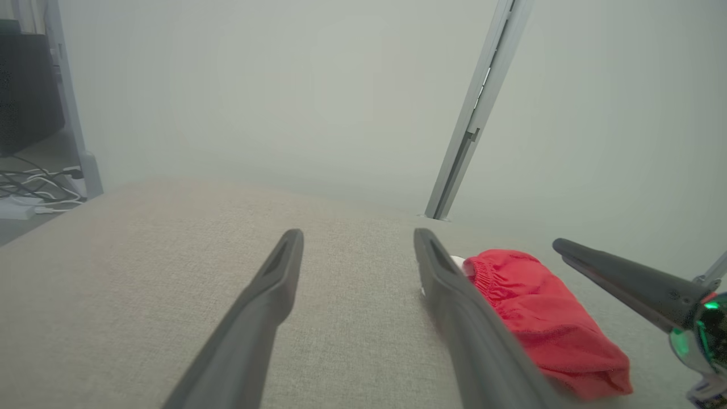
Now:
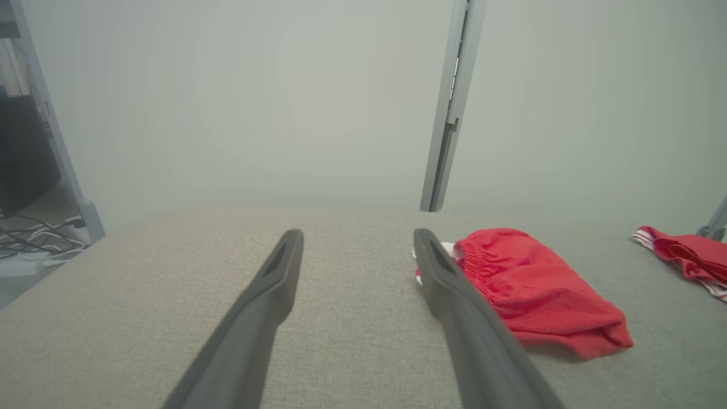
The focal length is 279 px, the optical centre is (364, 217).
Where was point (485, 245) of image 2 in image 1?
[496, 266]
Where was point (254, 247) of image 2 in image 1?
[257, 231]
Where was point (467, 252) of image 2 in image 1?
[478, 271]
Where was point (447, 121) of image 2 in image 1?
[468, 130]
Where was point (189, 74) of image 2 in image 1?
[213, 39]
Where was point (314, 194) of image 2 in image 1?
[321, 182]
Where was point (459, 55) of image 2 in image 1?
[491, 65]
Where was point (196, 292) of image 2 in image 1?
[191, 270]
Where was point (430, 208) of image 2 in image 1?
[435, 214]
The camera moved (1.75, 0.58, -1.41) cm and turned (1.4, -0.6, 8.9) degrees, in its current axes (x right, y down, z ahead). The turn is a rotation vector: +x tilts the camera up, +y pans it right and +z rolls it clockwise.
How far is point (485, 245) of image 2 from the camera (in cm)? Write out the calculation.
Same point in image 1: (496, 266)
Lens distortion: small
Corrected for the turn = (496, 266) rotated by (-1.4, 0.6, -8.9) degrees = (507, 252)
Disparity in x = 507 - 485 = 22 px
Pixels from centre = 507 - 364 = 143 px
Depth = (focal length × move right - pixels from centre × move ahead) / disparity = (279 × 1.75 - 143 × (-1.41)) / 22 = (488.25 - (-201.63)) / 22 = 689.88 / 22 = 31.4 cm
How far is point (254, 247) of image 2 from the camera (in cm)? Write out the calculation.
Same point in image 1: (257, 231)
Lens distortion: small
Corrected for the turn = (257, 231) rotated by (-1.4, 0.6, -8.9) degrees = (264, 254)
Disparity in x = 264 - 254 = 10 px
Pixels from centre = 264 - 364 = -100 px
Depth = (focal length × move right - pixels from centre × move ahead) / disparity = (279 × 1.75 - (-100) × (-1.41)) / 10 = (488.25 - 141) / 10 = 347.25 / 10 = 34.7 cm
